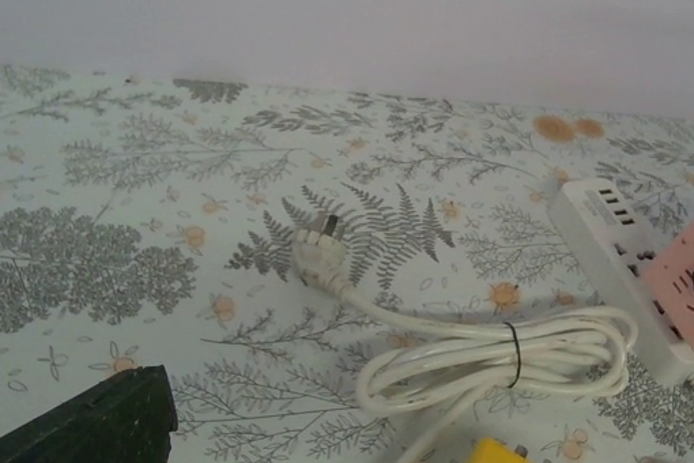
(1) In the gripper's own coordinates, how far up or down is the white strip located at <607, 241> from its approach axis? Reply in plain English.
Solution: It's 0.144 m down.
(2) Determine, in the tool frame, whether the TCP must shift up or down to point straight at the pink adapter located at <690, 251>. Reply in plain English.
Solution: The gripper should go down.
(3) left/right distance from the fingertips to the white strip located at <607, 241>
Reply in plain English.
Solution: It comes to 0.119 m to the right.
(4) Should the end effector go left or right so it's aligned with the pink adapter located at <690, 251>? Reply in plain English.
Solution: I'd say right.
